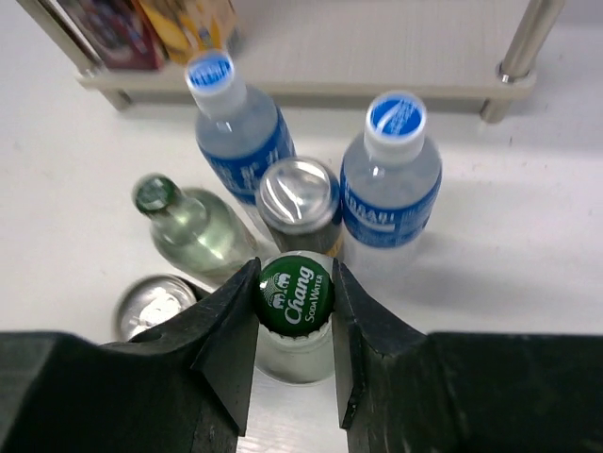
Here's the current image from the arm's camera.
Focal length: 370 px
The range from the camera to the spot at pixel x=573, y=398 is 33 mm.
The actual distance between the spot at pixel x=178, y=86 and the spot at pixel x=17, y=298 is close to 296 mm.
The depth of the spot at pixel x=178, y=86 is 411 mm.
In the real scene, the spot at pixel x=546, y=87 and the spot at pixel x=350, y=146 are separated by 320 mm, point to point.
